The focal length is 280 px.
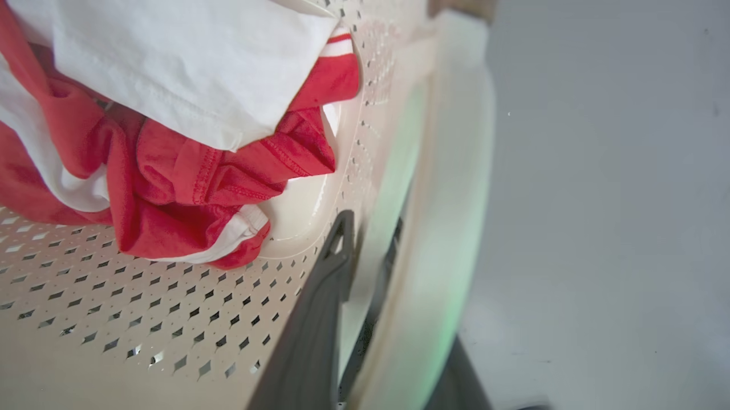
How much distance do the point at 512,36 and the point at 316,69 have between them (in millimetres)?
256

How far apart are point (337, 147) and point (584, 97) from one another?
12.57 inches

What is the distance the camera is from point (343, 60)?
18.6 cm

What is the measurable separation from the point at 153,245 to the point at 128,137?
0.068 meters

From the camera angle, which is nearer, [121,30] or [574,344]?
[121,30]

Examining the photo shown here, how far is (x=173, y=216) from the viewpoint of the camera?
0.185 meters

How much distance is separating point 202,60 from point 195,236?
110 mm

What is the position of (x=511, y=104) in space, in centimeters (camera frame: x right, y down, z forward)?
(17.9, -11.7, 33.7)

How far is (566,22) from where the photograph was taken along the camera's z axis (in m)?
0.302

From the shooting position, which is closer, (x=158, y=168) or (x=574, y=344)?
(x=158, y=168)

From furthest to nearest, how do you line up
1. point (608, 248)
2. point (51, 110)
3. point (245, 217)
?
1. point (608, 248)
2. point (245, 217)
3. point (51, 110)

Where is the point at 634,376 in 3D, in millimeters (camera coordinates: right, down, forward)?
(476, 308, 463)

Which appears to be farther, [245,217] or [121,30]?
[245,217]

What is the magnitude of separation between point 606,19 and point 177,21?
41.4 centimetres

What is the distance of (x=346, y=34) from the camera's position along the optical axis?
182 mm

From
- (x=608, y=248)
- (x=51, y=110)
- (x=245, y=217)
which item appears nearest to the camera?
(x=51, y=110)

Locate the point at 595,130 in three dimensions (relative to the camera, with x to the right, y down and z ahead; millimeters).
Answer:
(285, -87, 337)

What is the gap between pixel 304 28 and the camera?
6.70 inches

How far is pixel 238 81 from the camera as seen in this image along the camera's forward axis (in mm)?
171

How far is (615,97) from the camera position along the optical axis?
1.072ft

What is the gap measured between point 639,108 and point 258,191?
443 millimetres

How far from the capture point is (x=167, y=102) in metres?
0.163

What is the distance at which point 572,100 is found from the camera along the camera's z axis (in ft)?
1.090
